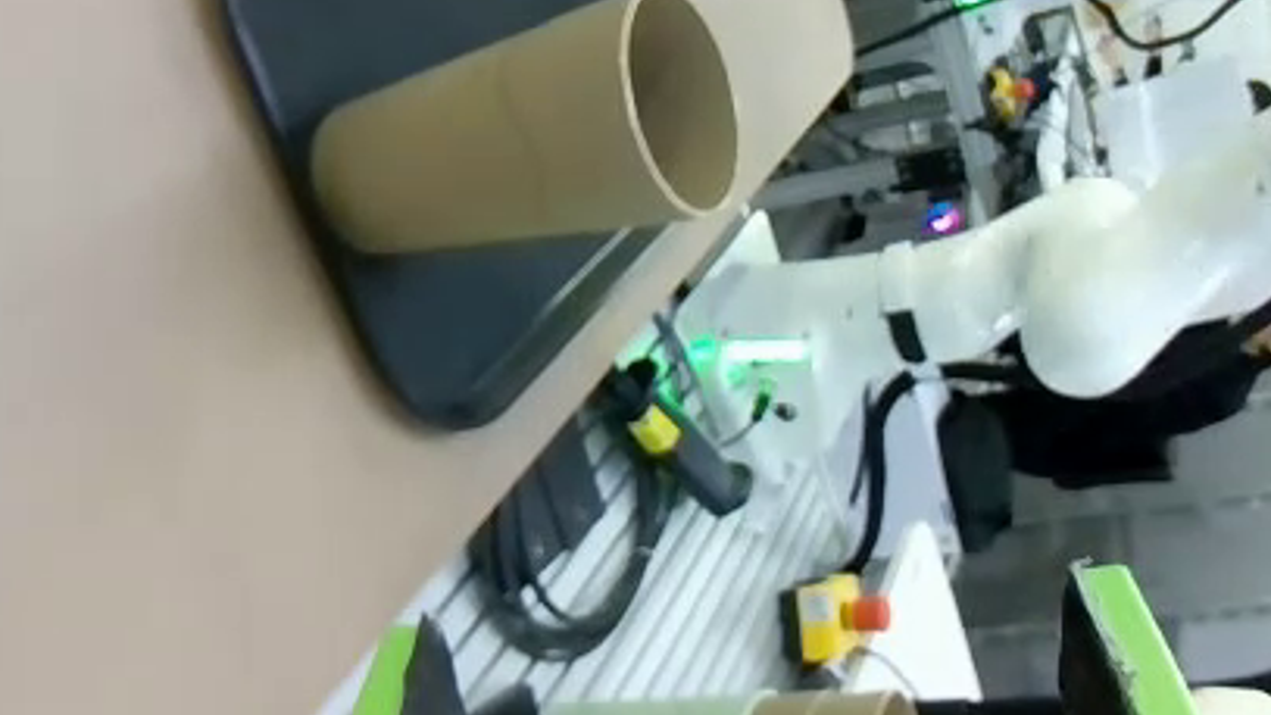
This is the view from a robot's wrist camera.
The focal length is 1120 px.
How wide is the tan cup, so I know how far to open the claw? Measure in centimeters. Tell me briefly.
7.1 centimetres or so.

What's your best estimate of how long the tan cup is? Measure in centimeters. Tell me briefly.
Around 16.5 centimetres, longest side.

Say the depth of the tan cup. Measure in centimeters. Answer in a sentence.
I'd say 36.9 centimetres.

